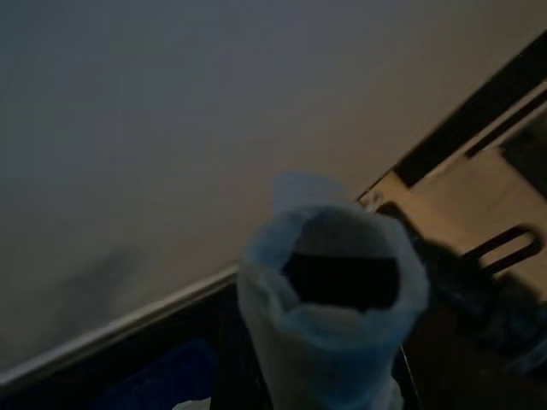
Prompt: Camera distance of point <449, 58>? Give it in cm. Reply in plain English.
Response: 45.3 cm or so.

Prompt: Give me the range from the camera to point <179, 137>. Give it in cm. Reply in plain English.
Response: About 25.9 cm from the camera.

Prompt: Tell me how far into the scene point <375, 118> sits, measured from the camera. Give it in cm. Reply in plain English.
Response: 47.6 cm or so.

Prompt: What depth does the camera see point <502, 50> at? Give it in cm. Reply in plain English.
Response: It's 56.1 cm away.

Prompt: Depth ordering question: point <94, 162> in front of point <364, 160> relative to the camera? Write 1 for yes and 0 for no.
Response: 1

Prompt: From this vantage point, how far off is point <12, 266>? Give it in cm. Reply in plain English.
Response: Point <12, 266> sits about 26.4 cm away.

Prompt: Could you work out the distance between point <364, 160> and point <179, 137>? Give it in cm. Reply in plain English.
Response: The distance is about 42.0 cm.

